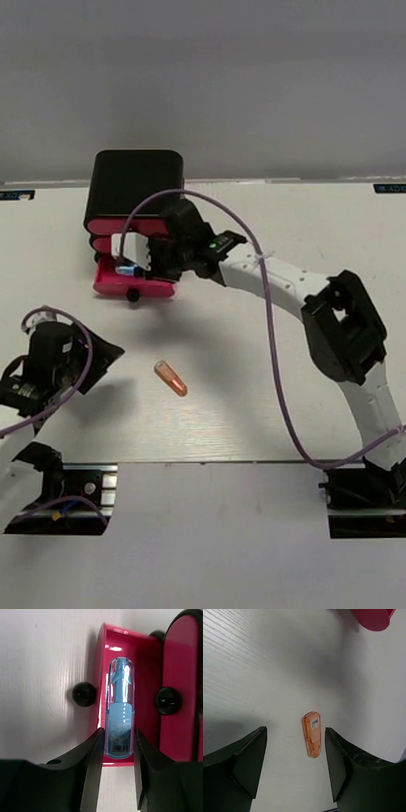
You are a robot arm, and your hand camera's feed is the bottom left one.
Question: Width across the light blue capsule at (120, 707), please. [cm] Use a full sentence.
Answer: The light blue capsule at (120, 707) is roughly 2.5 centimetres across.

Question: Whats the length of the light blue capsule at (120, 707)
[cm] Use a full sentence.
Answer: The object referred to as the light blue capsule at (120, 707) is roughly 9.0 centimetres long.

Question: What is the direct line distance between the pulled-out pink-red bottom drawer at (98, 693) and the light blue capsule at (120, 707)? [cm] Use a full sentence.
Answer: The Euclidean distance from the pulled-out pink-red bottom drawer at (98, 693) to the light blue capsule at (120, 707) measures 5.7 centimetres.

